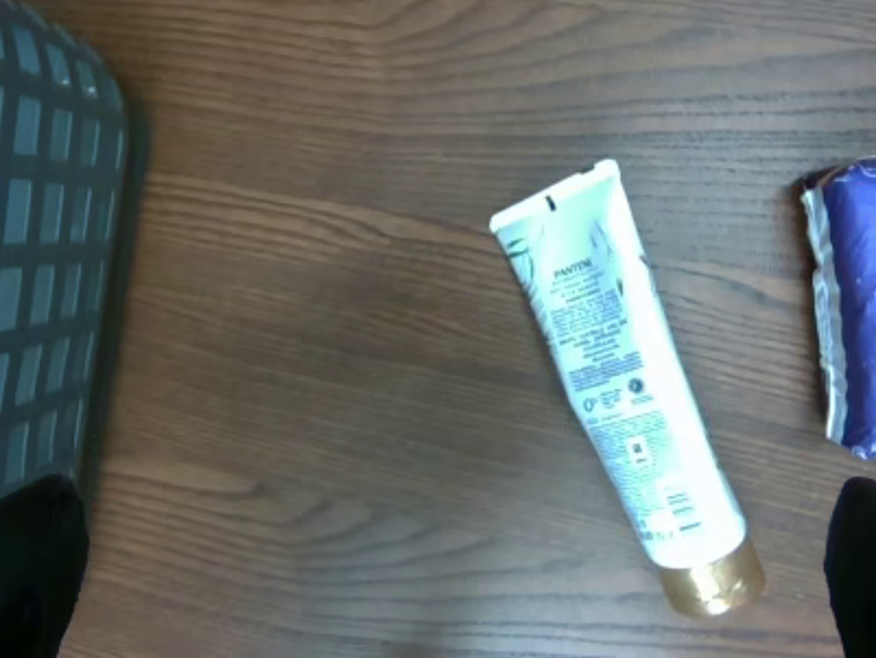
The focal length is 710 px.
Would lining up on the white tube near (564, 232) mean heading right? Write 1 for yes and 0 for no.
1
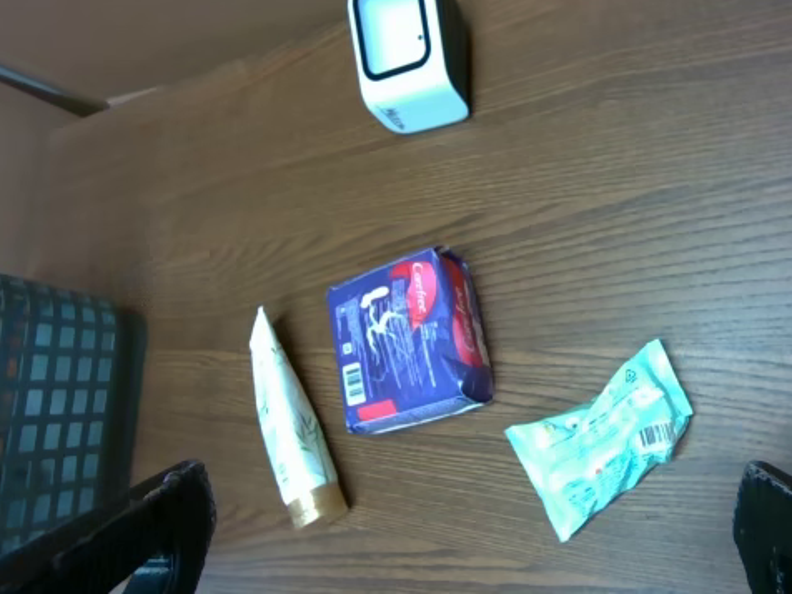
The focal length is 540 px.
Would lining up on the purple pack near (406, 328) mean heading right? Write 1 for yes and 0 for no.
0
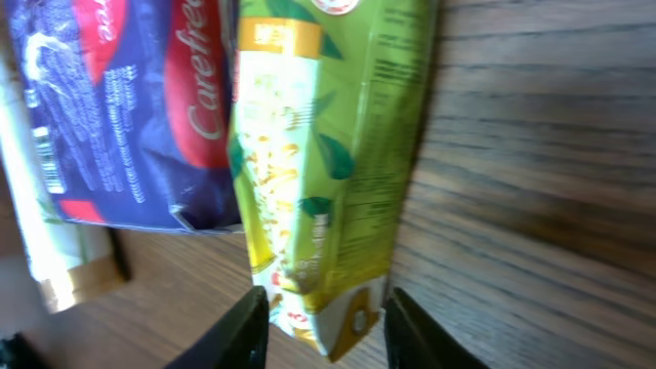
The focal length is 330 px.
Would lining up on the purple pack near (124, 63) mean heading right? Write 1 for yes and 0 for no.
0
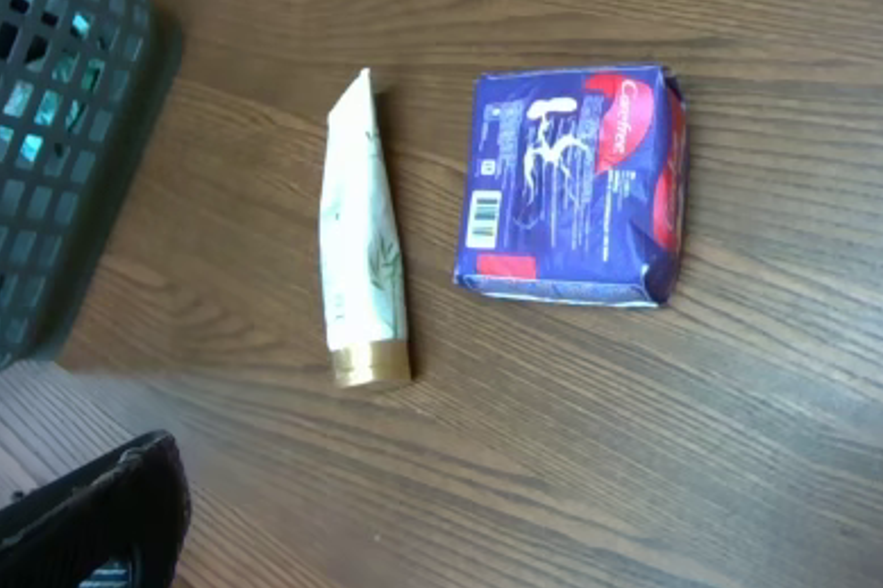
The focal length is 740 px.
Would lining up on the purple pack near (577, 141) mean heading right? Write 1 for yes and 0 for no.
1
